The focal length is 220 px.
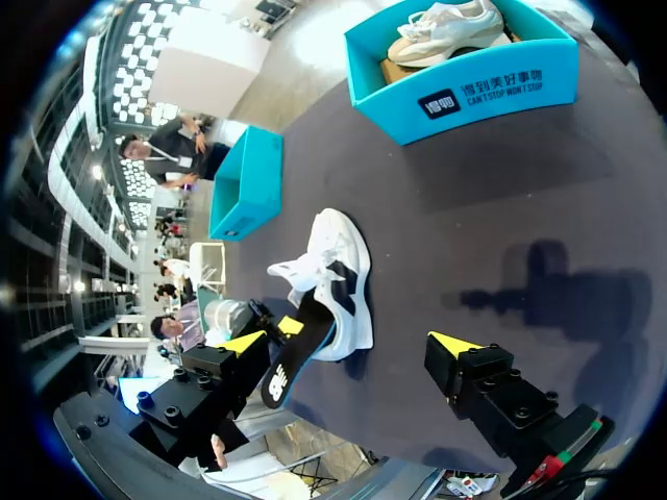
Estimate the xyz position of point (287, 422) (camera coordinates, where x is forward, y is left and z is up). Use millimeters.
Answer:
(1418, 518, -1415)

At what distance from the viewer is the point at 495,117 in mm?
245

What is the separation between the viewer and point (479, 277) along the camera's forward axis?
0.275 metres

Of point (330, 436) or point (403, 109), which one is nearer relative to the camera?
point (403, 109)

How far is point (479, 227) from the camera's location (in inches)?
10.92

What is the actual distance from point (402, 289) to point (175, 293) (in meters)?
5.777

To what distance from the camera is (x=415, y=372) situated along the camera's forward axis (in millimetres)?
329

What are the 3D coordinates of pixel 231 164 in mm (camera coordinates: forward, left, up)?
(757, 479, 380)

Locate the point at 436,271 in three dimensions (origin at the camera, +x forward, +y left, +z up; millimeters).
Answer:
(322, -137, -24)

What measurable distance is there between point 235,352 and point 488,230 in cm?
32.4

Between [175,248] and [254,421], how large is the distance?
7432 mm

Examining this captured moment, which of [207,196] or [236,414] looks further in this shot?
[207,196]

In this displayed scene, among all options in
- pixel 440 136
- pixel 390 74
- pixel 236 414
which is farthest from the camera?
pixel 390 74

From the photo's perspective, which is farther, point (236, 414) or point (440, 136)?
point (440, 136)

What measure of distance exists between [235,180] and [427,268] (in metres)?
0.923

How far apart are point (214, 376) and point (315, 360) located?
0.491m

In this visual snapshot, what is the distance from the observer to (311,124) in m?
0.565

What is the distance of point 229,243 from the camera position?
0.954 meters

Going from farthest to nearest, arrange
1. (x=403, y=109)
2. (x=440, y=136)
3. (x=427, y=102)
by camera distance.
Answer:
(x=440, y=136) → (x=403, y=109) → (x=427, y=102)

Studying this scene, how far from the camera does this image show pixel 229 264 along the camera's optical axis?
0.935 m

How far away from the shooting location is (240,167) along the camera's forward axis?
2.594 ft

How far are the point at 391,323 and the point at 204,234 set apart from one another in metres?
5.563

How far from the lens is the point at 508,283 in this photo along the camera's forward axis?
24.6 centimetres
